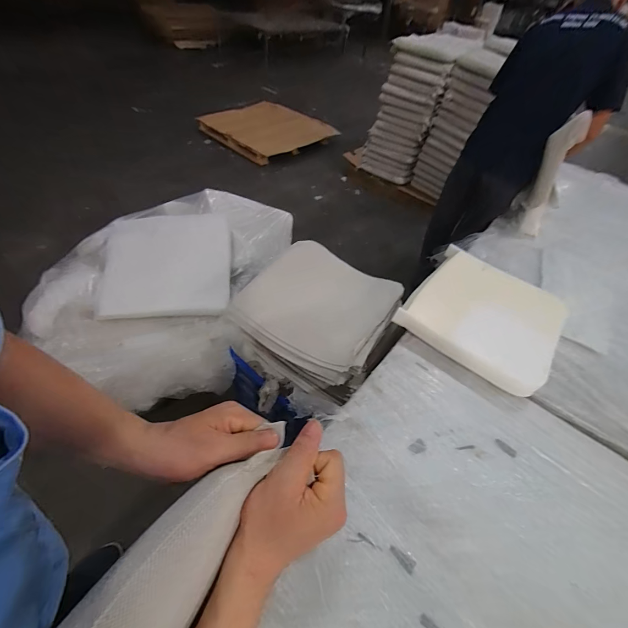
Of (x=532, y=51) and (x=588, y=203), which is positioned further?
(x=588, y=203)

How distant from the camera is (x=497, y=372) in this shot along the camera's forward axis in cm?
86.8

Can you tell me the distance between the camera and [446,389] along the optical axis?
83.9 cm

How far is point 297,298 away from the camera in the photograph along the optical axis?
3.493ft

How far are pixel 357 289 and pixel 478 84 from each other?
1.878 m

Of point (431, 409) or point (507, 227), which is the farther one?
point (507, 227)

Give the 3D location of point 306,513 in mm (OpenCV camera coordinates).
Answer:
(-6, 168, 260)

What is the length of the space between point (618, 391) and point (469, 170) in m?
1.165

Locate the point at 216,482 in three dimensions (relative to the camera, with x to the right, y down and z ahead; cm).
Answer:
(-8.2, 14.2, 26.1)

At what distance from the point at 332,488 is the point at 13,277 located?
7.978 feet

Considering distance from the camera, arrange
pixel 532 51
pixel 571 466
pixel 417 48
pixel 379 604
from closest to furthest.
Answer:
1. pixel 379 604
2. pixel 571 466
3. pixel 532 51
4. pixel 417 48

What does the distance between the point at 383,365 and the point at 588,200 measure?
1.713 metres

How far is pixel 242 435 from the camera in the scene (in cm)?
29.6

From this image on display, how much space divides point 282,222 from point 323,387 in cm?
108.6

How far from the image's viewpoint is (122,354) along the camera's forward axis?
109.8cm

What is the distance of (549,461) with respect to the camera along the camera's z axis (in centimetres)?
73.6

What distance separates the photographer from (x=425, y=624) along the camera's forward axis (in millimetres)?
536

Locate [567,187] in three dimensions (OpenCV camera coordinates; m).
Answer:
(1.427, -0.711, 1.742)

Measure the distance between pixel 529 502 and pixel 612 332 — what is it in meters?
0.726

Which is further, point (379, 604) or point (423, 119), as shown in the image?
point (423, 119)

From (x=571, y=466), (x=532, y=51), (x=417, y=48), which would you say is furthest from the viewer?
(x=417, y=48)

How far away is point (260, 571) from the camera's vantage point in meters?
0.255

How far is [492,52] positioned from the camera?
1.994 meters
